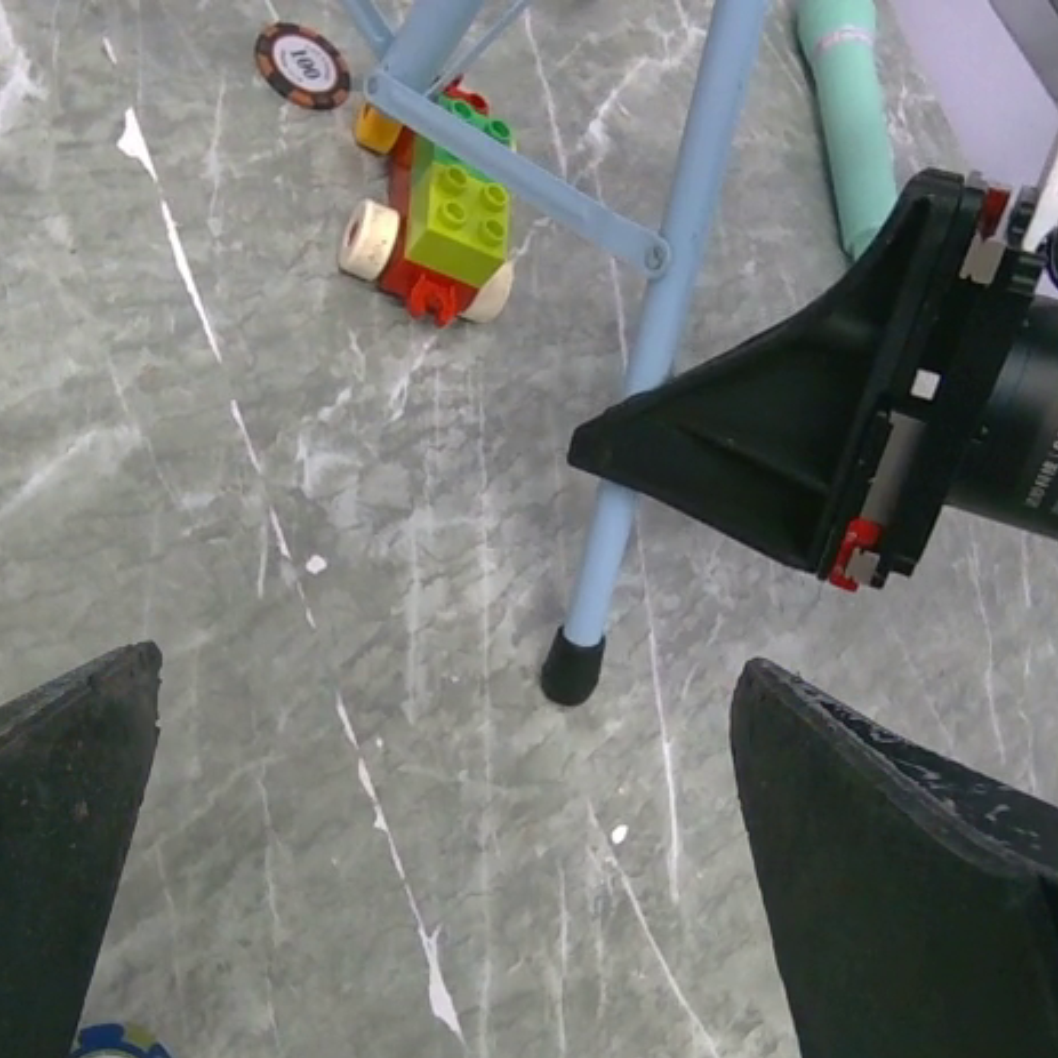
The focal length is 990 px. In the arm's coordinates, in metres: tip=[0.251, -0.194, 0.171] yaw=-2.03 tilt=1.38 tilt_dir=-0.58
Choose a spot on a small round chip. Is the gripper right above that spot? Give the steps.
Small round chip: pixel (300, 62)
Spot straight below the gripper: (162, 832)
Gap right in the image: about 0.004 m
Gap up in the image: about 0.297 m
Image right, in the arm's axes = (cos(yaw), sin(yaw)) = (cos(-2.03), sin(-2.03)) = (-0.443, -0.896)
Image up, in the arm's axes = (-sin(yaw), cos(yaw)) = (0.896, -0.443)
Move = gap right * image right + gap up * image up = 0.004 * (-0.443, -0.896) + 0.297 * (0.896, -0.443) = (0.264, -0.135) m
New position = tip + move = (0.251, -0.194) + (0.264, -0.135) = (0.515, -0.329) m
Distance to move = sqrt(0.264^2 + (-0.135)^2) = 0.297 m
Lined up (within 0.02 m)? 0.297 >= 0.02, so no
